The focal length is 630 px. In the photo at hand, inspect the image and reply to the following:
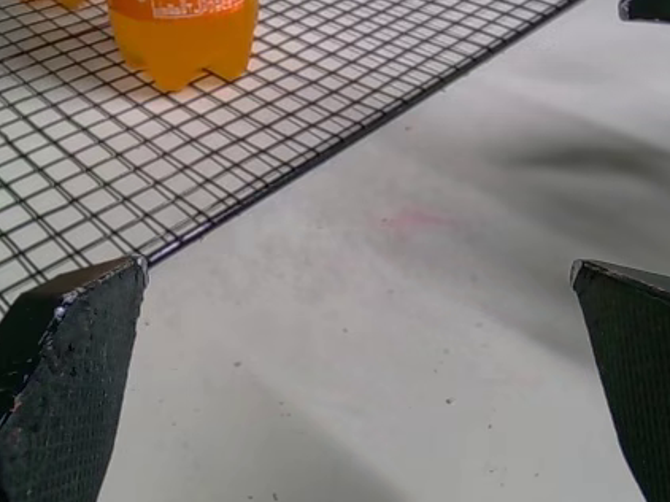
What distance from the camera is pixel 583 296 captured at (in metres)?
0.103

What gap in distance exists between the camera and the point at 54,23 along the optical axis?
29.6 cm

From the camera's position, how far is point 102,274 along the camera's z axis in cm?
8.6

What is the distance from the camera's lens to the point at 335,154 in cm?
22.5

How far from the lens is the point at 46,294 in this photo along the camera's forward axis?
0.075m

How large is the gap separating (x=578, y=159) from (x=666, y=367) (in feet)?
0.532

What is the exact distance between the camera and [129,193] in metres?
0.207

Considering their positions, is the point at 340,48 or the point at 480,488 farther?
the point at 340,48

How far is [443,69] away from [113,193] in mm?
151

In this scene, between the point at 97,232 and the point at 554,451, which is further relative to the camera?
the point at 97,232

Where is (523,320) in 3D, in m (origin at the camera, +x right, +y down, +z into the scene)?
(0.050, 0.019, 0.172)

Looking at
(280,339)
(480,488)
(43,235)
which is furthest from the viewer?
(43,235)

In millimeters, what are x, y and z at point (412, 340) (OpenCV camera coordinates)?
(20, 23, 166)

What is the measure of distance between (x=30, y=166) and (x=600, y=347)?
0.642 feet

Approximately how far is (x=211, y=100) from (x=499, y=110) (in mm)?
115

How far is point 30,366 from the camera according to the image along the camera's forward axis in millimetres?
63

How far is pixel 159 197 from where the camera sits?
205mm

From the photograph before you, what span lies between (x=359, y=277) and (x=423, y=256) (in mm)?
21

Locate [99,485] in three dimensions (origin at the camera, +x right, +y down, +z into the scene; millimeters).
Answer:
(-31, 31, 81)

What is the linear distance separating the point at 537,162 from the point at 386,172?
0.179 feet

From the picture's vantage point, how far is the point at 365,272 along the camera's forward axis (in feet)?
0.600

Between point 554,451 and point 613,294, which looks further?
point 554,451

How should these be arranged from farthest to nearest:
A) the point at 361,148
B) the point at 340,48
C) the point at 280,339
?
the point at 340,48 → the point at 361,148 → the point at 280,339
